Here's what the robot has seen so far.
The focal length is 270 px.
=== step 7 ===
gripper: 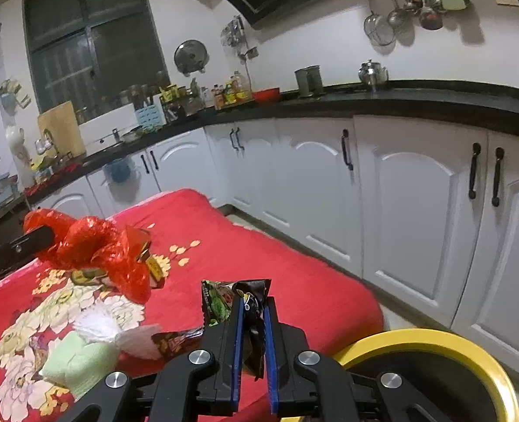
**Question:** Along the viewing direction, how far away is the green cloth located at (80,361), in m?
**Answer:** around 0.212 m

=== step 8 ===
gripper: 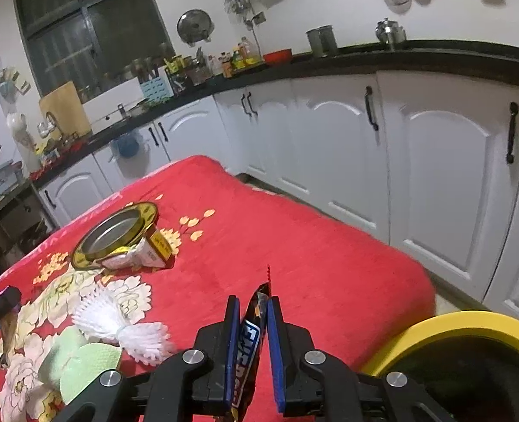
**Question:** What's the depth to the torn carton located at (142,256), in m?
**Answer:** around 0.317 m

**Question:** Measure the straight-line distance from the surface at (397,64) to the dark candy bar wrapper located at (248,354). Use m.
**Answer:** around 0.658 m

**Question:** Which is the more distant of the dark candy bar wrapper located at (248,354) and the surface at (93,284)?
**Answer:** the surface at (93,284)

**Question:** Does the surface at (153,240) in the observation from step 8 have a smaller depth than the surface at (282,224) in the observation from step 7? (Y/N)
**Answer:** Y

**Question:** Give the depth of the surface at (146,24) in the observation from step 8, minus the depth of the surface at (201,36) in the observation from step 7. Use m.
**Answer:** -0.305 m

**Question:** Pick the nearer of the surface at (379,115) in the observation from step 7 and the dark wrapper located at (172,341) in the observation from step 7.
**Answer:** the dark wrapper located at (172,341) in the observation from step 7

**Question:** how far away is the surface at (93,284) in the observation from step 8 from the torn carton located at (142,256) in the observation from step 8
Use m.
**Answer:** around 0.105 m

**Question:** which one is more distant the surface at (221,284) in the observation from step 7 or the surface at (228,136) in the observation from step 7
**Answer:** the surface at (228,136) in the observation from step 7

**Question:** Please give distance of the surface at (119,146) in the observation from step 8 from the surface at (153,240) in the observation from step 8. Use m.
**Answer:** around 1.327 m

